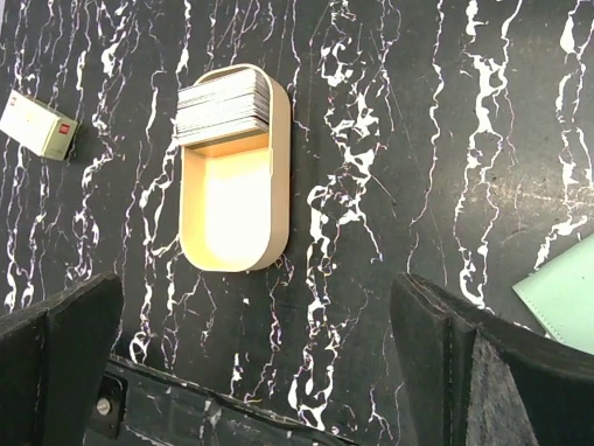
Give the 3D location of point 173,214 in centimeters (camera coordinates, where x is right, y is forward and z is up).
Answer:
(-13.6, 49.8, 1.0)

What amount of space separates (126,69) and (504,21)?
415 millimetres

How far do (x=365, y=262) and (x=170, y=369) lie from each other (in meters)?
0.245

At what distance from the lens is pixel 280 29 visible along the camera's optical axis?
0.455 meters

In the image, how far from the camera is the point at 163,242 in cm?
50.1

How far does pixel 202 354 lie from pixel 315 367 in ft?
0.418

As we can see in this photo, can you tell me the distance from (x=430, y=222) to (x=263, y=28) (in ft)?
0.846

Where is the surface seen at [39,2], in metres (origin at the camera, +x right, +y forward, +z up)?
(-0.373, 0.648, 0.318)

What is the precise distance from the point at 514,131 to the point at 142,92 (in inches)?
15.74

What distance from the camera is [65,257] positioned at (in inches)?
22.69

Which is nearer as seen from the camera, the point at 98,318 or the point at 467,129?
the point at 98,318

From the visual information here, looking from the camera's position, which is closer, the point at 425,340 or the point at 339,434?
the point at 425,340

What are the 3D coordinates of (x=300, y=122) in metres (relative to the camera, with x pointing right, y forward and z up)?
(0.003, 0.436, 0.095)

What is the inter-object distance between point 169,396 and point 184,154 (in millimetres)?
258

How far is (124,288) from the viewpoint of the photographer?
1.719ft

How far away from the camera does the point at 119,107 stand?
551 millimetres

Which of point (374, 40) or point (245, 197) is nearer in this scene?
point (374, 40)

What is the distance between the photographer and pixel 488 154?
359 mm

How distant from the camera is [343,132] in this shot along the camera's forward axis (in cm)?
41.5

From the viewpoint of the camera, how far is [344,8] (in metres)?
0.425

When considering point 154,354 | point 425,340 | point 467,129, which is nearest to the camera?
point 425,340

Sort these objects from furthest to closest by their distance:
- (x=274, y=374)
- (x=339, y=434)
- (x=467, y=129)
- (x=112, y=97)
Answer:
(x=112, y=97) > (x=274, y=374) > (x=339, y=434) > (x=467, y=129)

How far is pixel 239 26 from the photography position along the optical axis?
1.568ft
